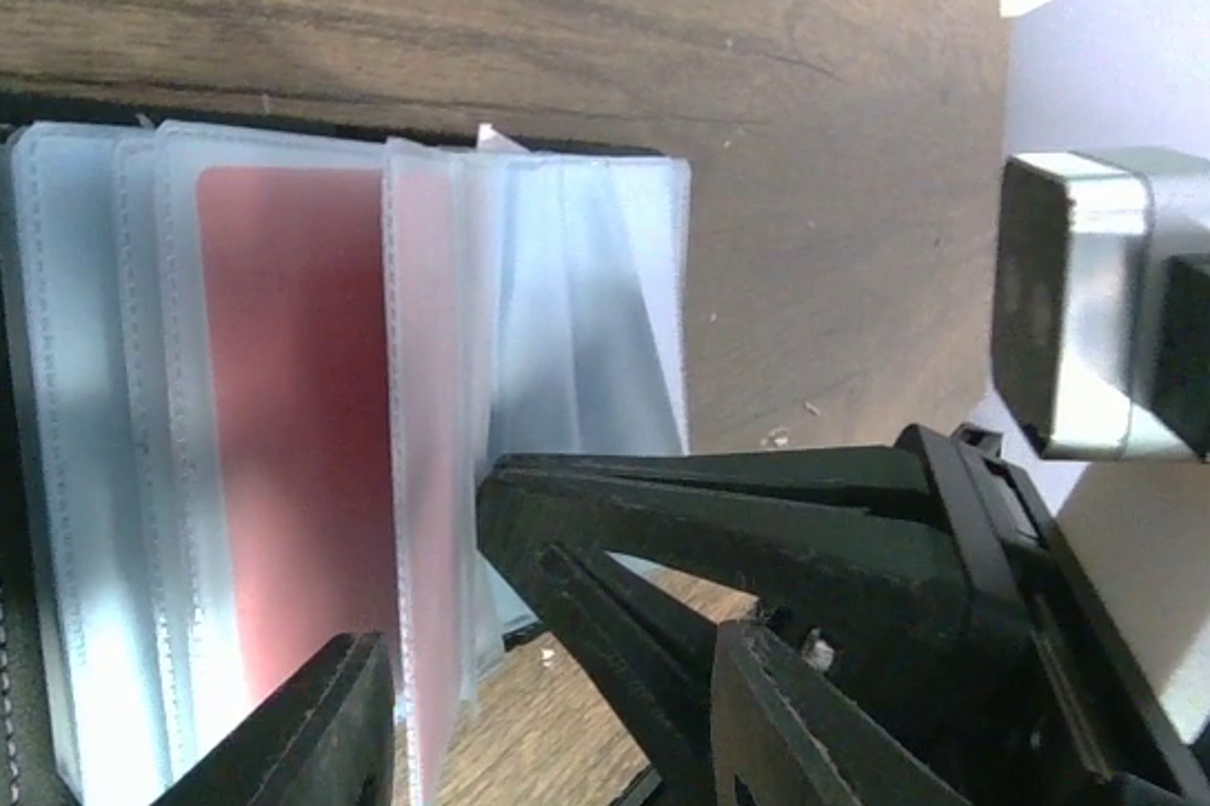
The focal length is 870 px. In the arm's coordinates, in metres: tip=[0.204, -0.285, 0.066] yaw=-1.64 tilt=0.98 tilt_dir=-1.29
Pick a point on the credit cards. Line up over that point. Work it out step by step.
Credit cards: at (285, 422)
Where the gripper would land: (321, 600)
Error right in the image ≈ -0.004 m
Error up in the image ≈ 0.025 m
Image right, in the arm's axes = (cos(yaw), sin(yaw)) = (cos(-1.64), sin(-1.64)) = (-0.069, -0.998)
Image up, in the arm's axes = (-sin(yaw), cos(yaw)) = (0.998, -0.069)
Move = error right * image right + error up * image up = -0.004 * (-0.069, -0.998) + 0.025 * (0.998, -0.069) = (0.025, 0.002) m
Goal = tip + move = (0.204, -0.285) + (0.025, 0.002) = (0.229, -0.283) m
Length of the move = sqrt(0.025^2 + 0.002^2) = 0.025 m
Lined up to begin with (within 0.02 m)? 0.025 >= 0.02, so no
